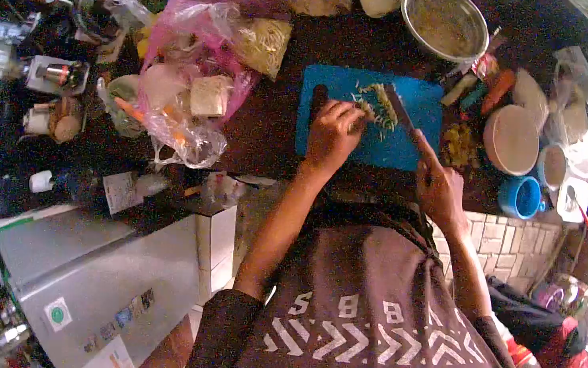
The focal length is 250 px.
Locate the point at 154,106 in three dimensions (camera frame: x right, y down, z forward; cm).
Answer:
(-31.4, -16.9, 46.0)

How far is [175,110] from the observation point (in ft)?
1.524

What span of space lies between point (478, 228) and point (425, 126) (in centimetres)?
150.2

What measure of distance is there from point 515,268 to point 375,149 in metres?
2.257

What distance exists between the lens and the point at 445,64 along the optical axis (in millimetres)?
409

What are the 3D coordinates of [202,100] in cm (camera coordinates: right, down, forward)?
(-19.2, -17.0, 46.4)

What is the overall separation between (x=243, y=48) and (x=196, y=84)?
0.122 metres

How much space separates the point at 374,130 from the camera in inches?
17.31

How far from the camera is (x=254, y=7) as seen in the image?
0.424m

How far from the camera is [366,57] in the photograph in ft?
1.423

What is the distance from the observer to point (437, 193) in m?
0.368

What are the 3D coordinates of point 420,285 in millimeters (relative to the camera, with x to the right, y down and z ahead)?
(168, 139, 281)

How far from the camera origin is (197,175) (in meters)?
1.115

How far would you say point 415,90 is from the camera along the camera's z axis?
42.5 cm

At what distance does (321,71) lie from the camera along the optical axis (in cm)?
44.4

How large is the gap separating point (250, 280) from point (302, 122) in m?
0.297

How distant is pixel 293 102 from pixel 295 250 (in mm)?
273
